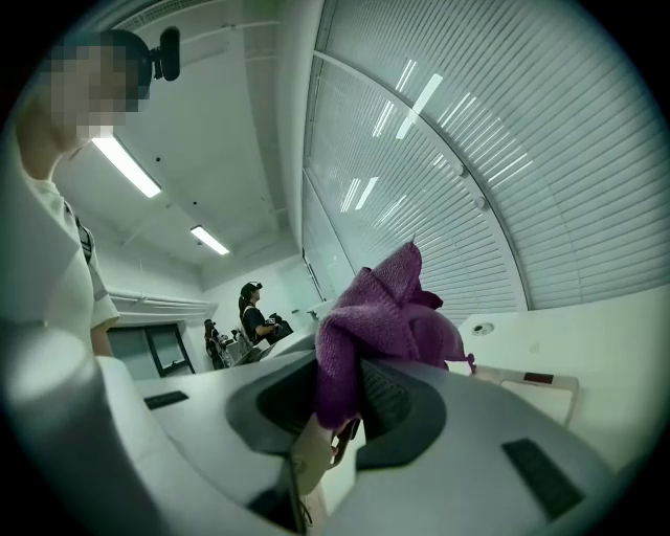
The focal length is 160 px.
Estimate depth: pixel (326, 214). (Unit: metres) Roughly is fine. Format: JSON
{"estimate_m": 1.5}
Estimate depth: pixel (289, 157). (Unit: metres) Roughly is fine. Format: JSON
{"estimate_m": 1.8}
Estimate depth: the bunched purple cloth at (382, 320). (Unit: metres) Roughly is fine. Format: JSON
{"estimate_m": 0.1}
Estimate depth: pixel (238, 288). (Unit: metres) Roughly is fine. Format: JSON
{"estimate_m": 4.1}
Estimate depth: pixel (345, 137). (Unit: metres) Roughly is fine. Format: JSON
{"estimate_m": 0.7}
